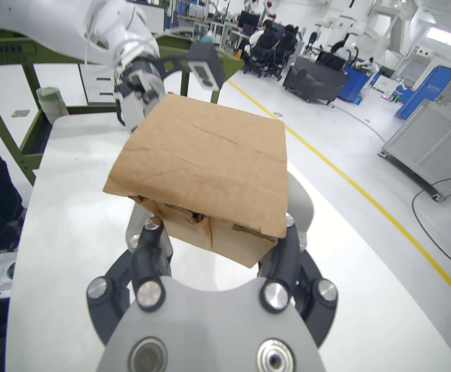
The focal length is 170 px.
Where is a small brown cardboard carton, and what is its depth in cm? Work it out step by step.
Pixel: (207, 167)
Opposite edges: (128, 139), (287, 203)
Span in pixels = sqrt((287 - 128)^2 + (203 - 139)^2) = 171 px
Actual span: about 8.3 cm
Distance = focal length * actual span / span in pixels = 170 * 8.3 / 171 = 8.3 cm
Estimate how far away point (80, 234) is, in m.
0.263
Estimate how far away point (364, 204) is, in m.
1.453
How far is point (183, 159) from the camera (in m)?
0.082
